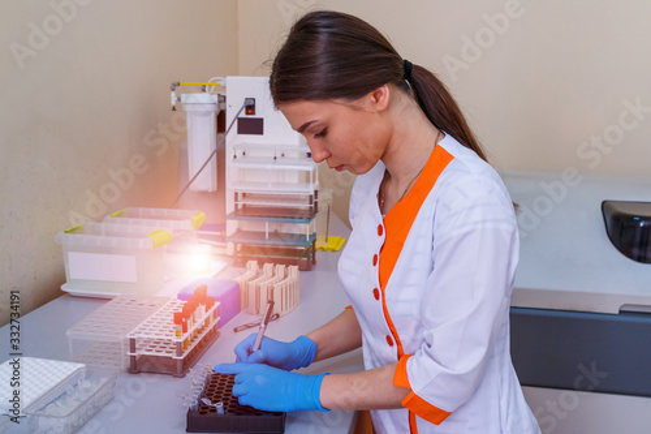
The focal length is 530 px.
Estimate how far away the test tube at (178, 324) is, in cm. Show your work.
Opposite edges: (178, 311), (178, 336)
Actual size ≈ 4.6 cm
Size in pixels = 336 - 311 = 25 px
Depth = focal length × actual size / size in pixels = 530 × 4.6 / 25 = 97.5 cm
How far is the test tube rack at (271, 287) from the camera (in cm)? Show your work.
Opposite edges: (235, 280), (299, 280)
Actual size ≈ 15.6 cm
Size in pixels = 299 - 235 = 64 px
Depth = focal length × actual size / size in pixels = 530 × 15.6 / 64 = 129.2 cm
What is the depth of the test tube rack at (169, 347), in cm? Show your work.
Opposite edges: (126, 336), (218, 336)
Actual size ≈ 16.8 cm
Size in pixels = 218 - 126 = 92 px
Depth = focal length × actual size / size in pixels = 530 × 16.8 / 92 = 96.8 cm
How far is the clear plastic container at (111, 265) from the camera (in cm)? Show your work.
Opposite edges: (63, 259), (166, 259)
Actual size ≈ 25.0 cm
Size in pixels = 166 - 63 = 103 px
Depth = focal length × actual size / size in pixels = 530 × 25.0 / 103 = 128.6 cm
